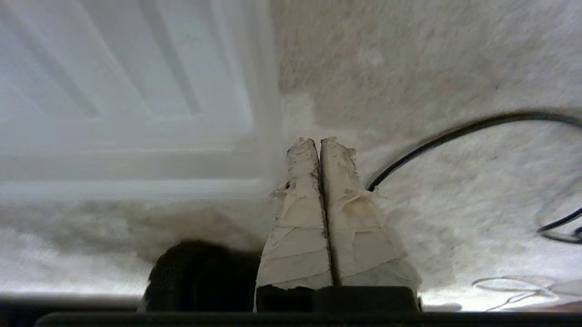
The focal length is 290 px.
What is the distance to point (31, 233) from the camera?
40.7 centimetres

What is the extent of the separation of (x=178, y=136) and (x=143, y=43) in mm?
76

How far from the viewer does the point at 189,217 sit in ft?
1.106

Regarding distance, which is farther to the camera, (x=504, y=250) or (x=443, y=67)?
(x=504, y=250)

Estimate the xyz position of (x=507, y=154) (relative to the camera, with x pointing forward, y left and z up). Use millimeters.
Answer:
(232, -172, 8)

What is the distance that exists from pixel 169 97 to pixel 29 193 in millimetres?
244

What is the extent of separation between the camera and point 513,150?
22.6 centimetres

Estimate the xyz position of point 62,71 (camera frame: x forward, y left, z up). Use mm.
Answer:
(171, 136, 55)

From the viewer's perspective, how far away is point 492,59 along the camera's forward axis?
0.491ft

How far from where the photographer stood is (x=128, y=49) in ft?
0.513

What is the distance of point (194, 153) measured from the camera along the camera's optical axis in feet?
0.764

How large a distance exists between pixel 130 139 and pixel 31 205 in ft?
0.703

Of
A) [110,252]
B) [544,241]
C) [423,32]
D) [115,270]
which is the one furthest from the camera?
[115,270]

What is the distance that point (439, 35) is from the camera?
0.141 meters

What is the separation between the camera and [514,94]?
168 millimetres

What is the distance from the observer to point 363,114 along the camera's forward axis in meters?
0.187

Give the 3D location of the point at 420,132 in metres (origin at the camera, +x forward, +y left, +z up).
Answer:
(0.200, -0.088, 0.022)

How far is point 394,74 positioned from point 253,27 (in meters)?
0.080

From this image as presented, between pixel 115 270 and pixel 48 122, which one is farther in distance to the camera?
pixel 115 270

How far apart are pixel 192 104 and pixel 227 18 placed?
67 millimetres

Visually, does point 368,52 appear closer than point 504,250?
Yes

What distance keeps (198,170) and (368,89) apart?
0.519 ft

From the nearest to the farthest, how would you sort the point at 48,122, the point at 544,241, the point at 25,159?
the point at 48,122 < the point at 25,159 < the point at 544,241
